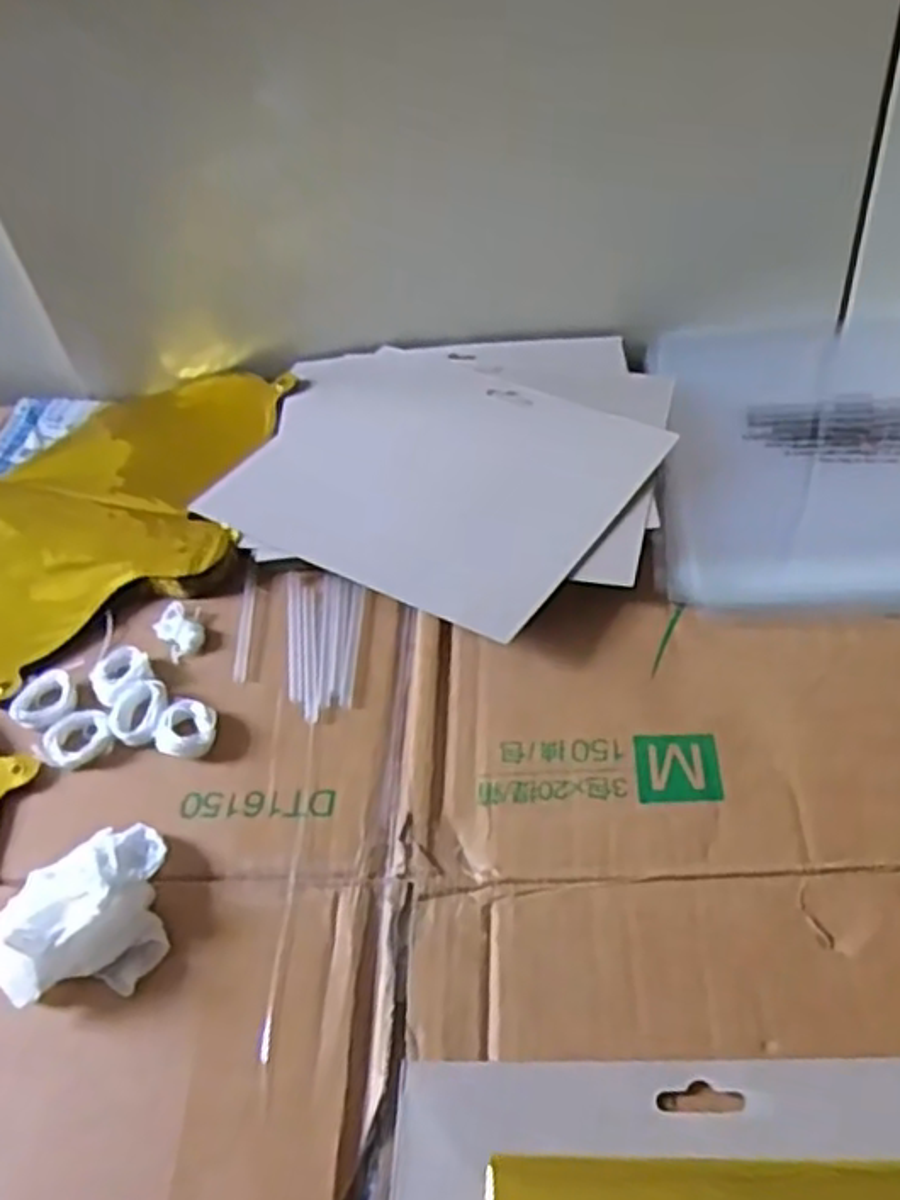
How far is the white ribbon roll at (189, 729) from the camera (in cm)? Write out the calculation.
Edge pixels: (154, 732), (216, 732)
True span ≈ 2.7 cm
Span in pixels = 216 − 154 = 62 px
Focal length ≈ 990 px
Depth = focal length × true span ÷ span in pixels = 990 × 2.7 ÷ 62 = 43.1 cm
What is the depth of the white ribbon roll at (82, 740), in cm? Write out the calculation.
Edge pixels: (40, 740), (114, 740)
True span ≈ 3.2 cm
Span in pixels = 114 − 40 = 74 px
Depth = focal length × true span ÷ span in pixels = 990 × 3.2 ÷ 74 = 42.8 cm
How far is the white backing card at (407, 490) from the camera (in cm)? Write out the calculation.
Edge pixels: (209, 487), (653, 484)
True span ≈ 22.8 cm
Span in pixels = √((653 − 209)² + (487 − 484)²) = 444 px
Depth = focal length × true span ÷ span in pixels = 990 × 22.8 ÷ 444 = 50.8 cm
